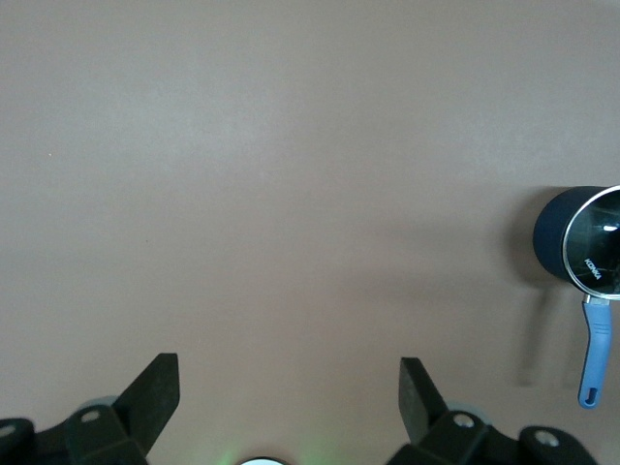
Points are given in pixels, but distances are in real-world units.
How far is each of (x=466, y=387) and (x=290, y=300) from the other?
1.166 feet

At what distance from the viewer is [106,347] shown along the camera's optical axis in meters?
0.67

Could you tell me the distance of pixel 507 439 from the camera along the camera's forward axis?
107mm

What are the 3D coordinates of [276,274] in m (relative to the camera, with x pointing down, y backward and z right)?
(0.065, -0.641, -0.062)

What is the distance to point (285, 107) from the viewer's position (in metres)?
0.59

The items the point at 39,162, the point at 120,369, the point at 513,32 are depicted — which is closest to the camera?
the point at 513,32

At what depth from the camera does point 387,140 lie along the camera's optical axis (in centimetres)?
60.3

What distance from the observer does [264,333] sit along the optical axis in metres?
0.66

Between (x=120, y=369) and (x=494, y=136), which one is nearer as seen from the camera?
(x=494, y=136)

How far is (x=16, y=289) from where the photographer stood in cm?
64.9

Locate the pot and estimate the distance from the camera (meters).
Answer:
[549,237], 0.581 meters

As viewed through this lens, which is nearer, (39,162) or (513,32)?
(513,32)

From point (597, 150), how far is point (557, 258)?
196mm

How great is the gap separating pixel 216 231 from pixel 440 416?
0.56 metres

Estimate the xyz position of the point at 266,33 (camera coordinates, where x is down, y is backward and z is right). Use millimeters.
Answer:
(-315, -578, -71)

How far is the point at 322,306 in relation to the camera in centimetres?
65.0

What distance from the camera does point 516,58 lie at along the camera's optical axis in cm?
58.1

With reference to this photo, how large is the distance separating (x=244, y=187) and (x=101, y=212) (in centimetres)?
24.7
